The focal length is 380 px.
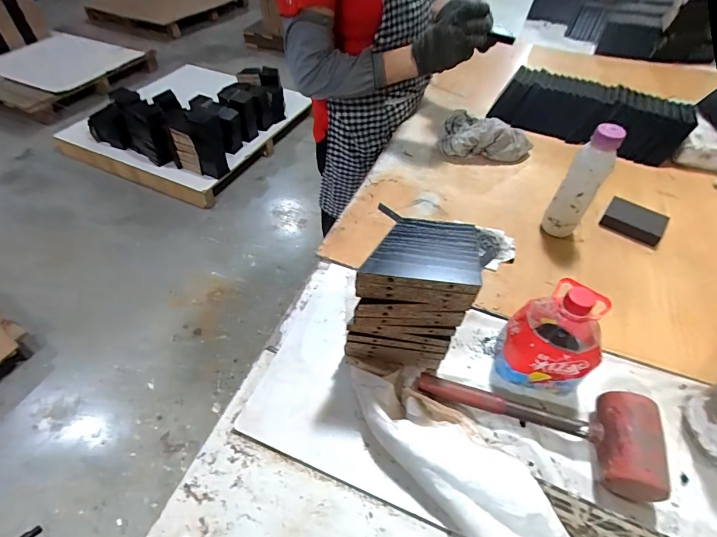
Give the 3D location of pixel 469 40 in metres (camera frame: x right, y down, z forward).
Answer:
(0.208, -0.429, 0.720)

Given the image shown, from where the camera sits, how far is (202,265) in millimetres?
1746

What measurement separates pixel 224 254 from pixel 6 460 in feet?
3.315

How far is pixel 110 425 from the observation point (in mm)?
1274

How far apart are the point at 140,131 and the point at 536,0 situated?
180.0 cm

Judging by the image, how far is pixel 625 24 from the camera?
1.184 meters

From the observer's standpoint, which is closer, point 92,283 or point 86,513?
point 86,513

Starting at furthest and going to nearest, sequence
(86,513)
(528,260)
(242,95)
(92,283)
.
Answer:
(242,95), (92,283), (86,513), (528,260)

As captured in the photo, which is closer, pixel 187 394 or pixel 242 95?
pixel 187 394

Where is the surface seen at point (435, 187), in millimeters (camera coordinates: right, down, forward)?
(158, -167, 788)

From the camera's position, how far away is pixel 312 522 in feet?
1.370

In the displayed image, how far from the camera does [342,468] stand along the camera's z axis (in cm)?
44.9

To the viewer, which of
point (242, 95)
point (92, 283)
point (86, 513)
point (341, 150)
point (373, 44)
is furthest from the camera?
point (242, 95)

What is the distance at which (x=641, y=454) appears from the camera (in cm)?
40.9

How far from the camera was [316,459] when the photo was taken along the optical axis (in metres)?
0.457

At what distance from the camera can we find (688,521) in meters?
0.418

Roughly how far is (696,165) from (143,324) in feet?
5.957

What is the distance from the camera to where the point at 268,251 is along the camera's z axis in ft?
5.804

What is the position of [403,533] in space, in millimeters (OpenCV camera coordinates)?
(48, 286, 414)

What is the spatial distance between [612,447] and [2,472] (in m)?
1.622

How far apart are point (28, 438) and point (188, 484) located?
4.016 ft

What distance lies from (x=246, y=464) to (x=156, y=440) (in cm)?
99.2
